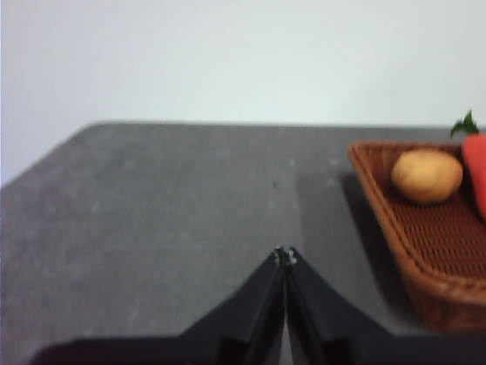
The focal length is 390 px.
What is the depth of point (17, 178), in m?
0.513
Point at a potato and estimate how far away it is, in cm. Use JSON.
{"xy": [427, 175], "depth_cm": 43.2}
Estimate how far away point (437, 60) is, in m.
0.746
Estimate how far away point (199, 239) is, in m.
0.399
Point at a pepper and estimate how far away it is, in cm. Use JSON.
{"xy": [479, 147], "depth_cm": 46.9}
